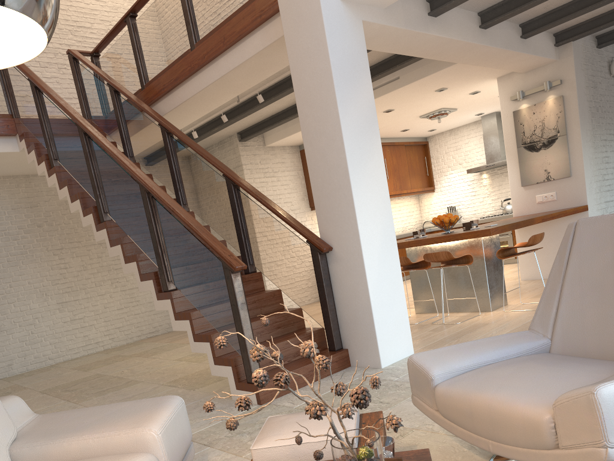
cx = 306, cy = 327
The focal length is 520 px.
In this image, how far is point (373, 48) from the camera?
4849mm

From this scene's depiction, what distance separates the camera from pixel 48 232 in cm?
804

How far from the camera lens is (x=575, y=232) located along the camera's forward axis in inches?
95.0

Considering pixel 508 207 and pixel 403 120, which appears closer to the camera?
pixel 403 120

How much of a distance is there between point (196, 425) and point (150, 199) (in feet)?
6.54

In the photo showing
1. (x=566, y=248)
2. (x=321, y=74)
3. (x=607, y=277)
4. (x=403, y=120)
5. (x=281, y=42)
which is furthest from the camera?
(x=403, y=120)

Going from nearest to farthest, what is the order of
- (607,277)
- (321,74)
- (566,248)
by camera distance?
1. (607,277)
2. (566,248)
3. (321,74)

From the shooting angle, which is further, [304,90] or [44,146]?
[44,146]

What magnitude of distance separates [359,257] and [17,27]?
3.41 m

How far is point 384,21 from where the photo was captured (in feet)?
14.1

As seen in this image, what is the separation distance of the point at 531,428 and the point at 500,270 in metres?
4.44

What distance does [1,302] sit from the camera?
762cm

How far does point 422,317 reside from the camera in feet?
20.2

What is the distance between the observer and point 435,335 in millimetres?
5137

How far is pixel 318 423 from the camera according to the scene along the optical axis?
2.06 metres

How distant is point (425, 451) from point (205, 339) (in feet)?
9.35

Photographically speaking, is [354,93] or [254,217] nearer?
[354,93]

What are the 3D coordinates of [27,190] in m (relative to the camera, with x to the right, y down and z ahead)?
(-4.19, -2.06, 7.85)

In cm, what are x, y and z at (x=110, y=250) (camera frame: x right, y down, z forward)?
(-196, -78, 522)

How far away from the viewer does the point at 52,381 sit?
21.7 feet

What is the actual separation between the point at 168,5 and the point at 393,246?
374 centimetres

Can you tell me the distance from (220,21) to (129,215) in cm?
210

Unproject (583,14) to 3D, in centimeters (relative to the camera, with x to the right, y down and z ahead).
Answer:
(289, -328, 547)
